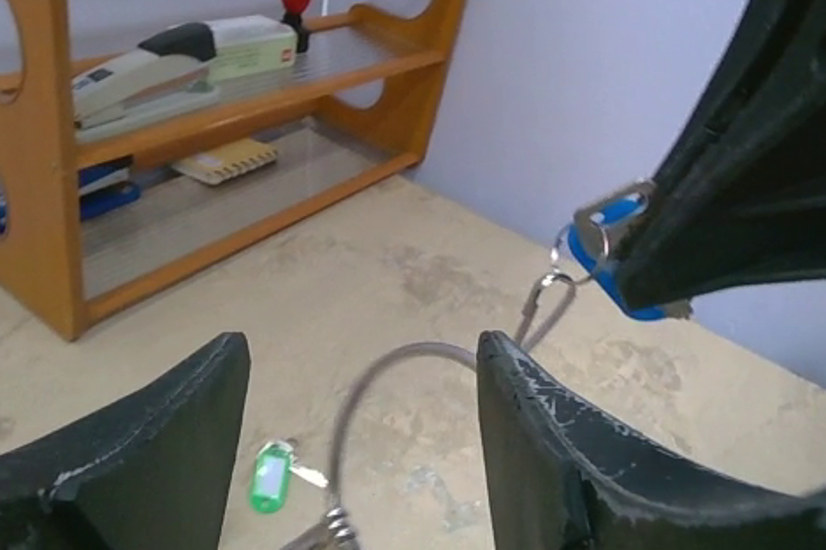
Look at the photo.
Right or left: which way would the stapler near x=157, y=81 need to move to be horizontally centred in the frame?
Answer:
Right.
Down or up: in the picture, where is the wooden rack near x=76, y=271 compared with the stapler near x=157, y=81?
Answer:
Down.
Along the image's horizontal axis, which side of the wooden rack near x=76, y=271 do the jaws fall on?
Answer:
Right.
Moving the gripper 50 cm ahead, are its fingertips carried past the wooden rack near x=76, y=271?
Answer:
Yes.
